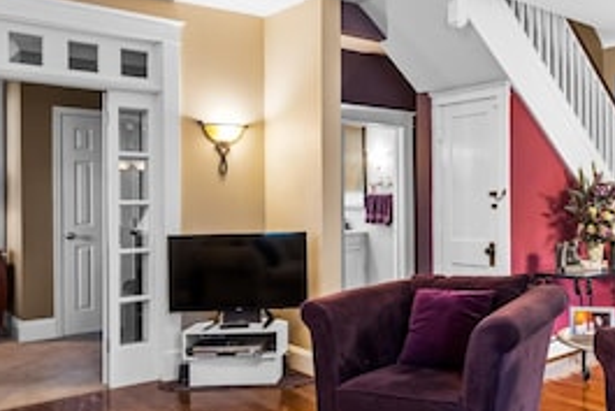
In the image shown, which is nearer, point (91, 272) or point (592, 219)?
point (592, 219)

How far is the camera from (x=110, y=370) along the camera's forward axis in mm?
4744

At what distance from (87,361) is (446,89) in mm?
3434

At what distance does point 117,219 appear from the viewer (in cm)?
481

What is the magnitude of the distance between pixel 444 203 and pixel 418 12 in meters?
1.54

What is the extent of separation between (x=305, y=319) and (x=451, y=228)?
255cm

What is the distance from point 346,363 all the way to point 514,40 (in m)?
2.76

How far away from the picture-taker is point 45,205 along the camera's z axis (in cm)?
682

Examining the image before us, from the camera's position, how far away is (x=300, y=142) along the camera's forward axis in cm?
467

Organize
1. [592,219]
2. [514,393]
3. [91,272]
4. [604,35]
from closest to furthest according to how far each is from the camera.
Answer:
[514,393], [592,219], [604,35], [91,272]

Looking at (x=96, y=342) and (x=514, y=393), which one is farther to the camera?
(x=96, y=342)

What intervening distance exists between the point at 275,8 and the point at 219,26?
41cm

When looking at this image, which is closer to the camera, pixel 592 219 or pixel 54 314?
pixel 592 219

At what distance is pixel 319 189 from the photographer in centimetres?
449

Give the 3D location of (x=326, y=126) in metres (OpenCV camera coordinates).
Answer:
(0.14, -0.51, 4.46)

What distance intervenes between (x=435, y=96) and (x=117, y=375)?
119 inches

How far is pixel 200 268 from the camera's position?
4663 millimetres

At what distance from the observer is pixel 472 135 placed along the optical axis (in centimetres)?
506

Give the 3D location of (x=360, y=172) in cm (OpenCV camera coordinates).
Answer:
(57, -33, 694)

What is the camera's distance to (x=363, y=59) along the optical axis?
5973 mm

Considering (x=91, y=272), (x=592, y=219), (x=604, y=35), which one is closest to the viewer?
(x=592, y=219)

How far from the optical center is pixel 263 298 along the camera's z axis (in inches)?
181

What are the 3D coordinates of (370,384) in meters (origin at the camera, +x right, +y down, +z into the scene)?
(0.27, 0.73, 2.77)
